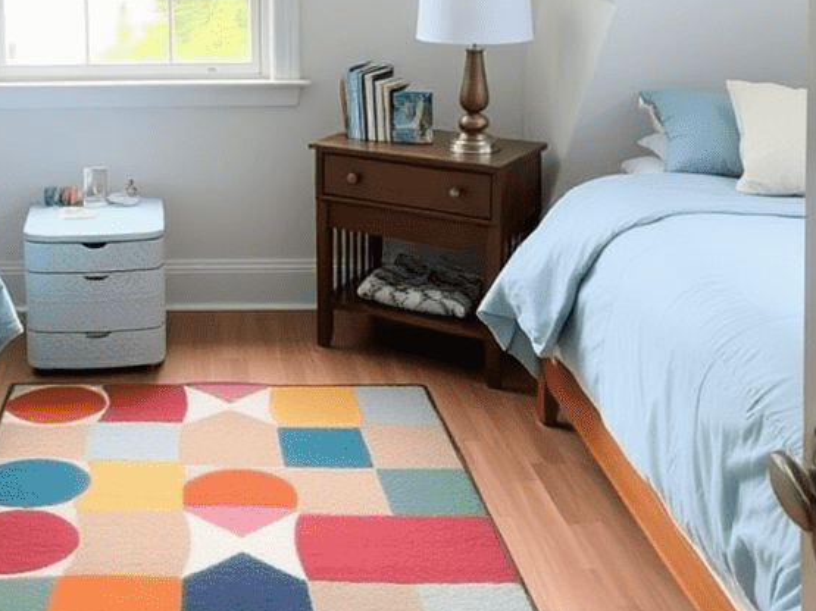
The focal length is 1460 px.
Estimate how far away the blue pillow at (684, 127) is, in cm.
400.8
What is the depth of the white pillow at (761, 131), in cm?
375.0
